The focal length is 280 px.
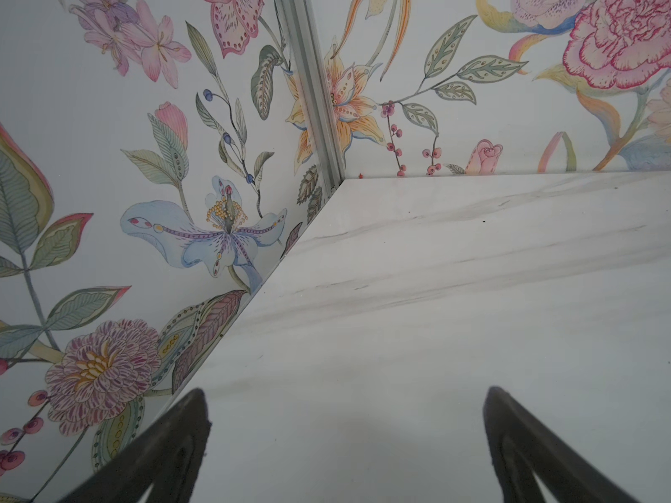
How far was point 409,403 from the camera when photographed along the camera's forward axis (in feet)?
0.683

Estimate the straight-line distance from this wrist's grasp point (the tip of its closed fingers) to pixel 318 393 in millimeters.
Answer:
147

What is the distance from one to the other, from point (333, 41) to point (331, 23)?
2.3 cm

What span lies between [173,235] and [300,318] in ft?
0.531

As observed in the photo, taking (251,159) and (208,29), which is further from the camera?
(251,159)

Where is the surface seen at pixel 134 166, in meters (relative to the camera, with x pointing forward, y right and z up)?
(0.273, -0.189, 0.076)

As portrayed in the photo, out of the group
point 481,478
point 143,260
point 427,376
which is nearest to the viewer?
point 481,478

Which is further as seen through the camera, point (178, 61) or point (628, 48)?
point (628, 48)

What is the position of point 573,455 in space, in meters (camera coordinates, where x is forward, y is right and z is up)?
(0.065, 0.055, -0.044)

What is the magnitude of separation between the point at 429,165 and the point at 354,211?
0.186m

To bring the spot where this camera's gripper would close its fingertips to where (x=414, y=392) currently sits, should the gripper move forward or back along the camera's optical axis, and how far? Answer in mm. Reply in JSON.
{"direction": "forward", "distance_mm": 117}

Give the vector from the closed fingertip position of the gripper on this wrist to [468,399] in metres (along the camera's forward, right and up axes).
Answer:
(0.105, 0.092, -0.050)

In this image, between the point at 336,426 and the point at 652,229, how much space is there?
0.360m

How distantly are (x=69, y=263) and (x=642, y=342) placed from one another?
1.460 ft

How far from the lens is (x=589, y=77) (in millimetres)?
365

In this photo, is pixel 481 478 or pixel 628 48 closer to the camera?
pixel 481 478

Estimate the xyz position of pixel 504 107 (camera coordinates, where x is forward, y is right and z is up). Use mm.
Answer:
(422, 263, 208)

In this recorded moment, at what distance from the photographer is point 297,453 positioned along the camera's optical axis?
0.201 m

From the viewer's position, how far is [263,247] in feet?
1.435

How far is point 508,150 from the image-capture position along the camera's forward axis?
450 millimetres

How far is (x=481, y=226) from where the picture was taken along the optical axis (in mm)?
343

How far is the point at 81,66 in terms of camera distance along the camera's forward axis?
232 millimetres

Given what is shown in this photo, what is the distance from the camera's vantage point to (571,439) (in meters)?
0.169

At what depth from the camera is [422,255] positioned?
326mm

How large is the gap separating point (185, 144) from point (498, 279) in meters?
0.356

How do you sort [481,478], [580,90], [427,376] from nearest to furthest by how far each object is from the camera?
[481,478], [427,376], [580,90]

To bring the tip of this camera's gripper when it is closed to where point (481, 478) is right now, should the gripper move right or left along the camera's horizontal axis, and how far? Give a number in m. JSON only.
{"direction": "right", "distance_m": 0.084}
